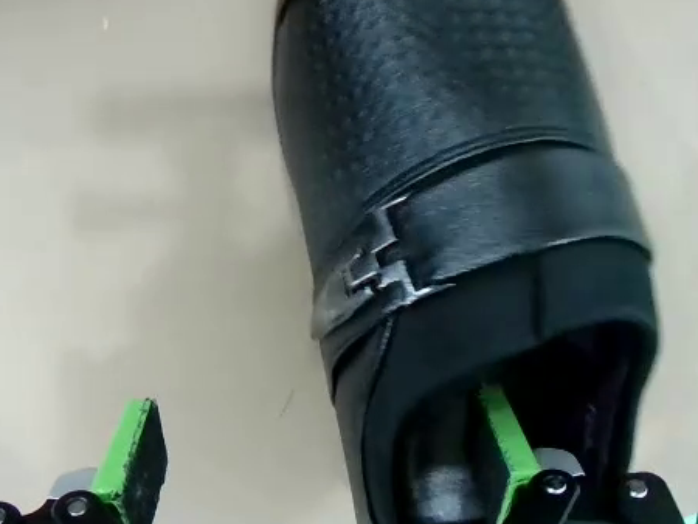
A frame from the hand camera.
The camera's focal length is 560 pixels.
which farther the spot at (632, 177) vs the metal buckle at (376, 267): the spot at (632, 177)
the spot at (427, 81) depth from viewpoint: 5 inches
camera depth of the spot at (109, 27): 6 inches
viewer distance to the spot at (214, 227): 7 inches
